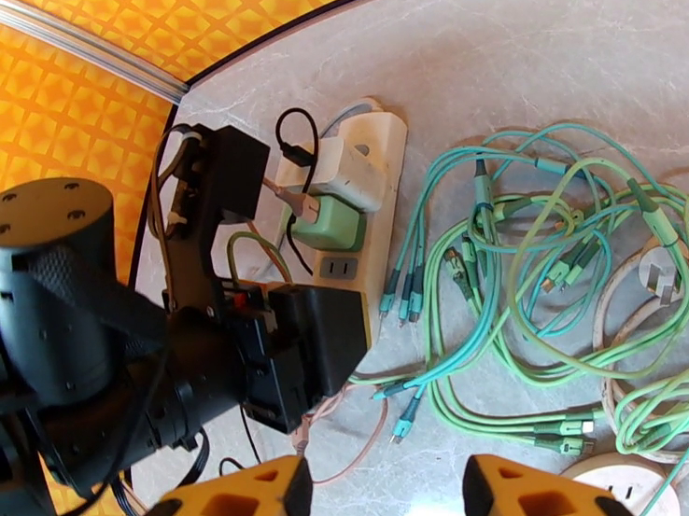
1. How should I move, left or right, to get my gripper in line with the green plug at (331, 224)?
left
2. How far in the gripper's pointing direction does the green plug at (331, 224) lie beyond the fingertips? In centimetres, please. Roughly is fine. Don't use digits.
nineteen centimetres
